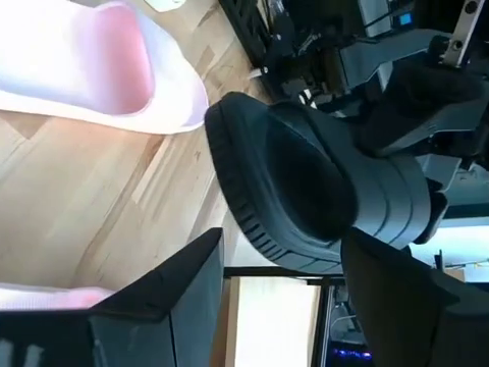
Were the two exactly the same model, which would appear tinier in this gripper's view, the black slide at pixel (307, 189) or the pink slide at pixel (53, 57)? the pink slide
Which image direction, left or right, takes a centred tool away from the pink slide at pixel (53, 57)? right
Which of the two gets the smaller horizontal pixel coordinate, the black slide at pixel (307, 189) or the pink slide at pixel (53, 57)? the pink slide
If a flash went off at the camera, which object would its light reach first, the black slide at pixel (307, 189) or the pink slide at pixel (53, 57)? the black slide
